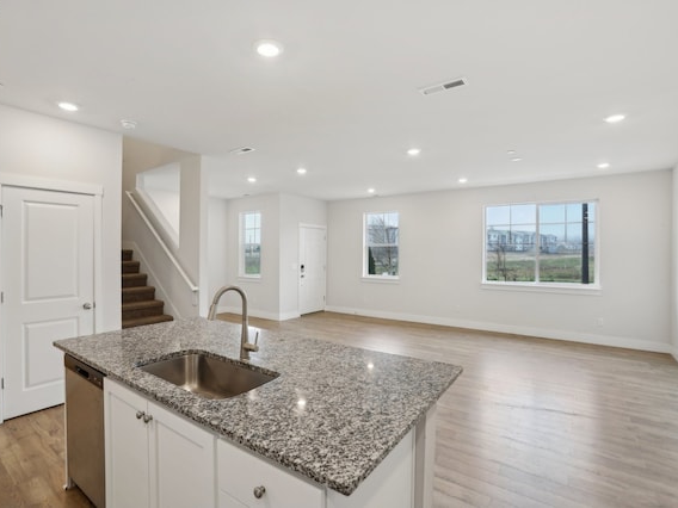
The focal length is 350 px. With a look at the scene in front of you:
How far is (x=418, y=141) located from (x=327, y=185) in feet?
9.23

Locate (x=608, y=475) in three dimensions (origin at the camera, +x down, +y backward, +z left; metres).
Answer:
(1.45, -2.38, -1.75)

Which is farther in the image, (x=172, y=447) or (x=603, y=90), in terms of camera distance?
(x=603, y=90)

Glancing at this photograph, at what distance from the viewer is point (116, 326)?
3586mm

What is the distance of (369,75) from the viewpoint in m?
2.44

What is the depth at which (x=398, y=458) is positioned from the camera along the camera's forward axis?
128 centimetres

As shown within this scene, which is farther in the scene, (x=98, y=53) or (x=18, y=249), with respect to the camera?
(x=18, y=249)

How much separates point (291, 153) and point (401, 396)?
11.8ft

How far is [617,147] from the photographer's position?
13.6 feet

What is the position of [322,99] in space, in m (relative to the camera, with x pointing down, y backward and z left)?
(-1.23, -2.82, 0.13)

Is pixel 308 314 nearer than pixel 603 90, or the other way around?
pixel 603 90

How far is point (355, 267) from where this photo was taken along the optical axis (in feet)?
26.5

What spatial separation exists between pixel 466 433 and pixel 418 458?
1.74 metres

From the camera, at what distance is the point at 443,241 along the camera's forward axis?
23.1 ft

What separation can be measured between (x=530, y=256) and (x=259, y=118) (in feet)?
17.3

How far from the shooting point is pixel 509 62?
7.49 ft

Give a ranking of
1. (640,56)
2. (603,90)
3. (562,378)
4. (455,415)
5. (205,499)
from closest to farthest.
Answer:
(205,499), (640,56), (603,90), (455,415), (562,378)

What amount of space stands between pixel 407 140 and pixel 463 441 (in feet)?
9.57

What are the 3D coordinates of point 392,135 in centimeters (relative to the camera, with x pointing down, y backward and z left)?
(-124, -371, -55)

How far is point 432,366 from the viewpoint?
5.78 feet

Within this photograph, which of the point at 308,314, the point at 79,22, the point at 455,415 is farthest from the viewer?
the point at 308,314

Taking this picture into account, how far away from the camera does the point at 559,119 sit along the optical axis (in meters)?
3.28

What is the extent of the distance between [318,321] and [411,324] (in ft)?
6.10
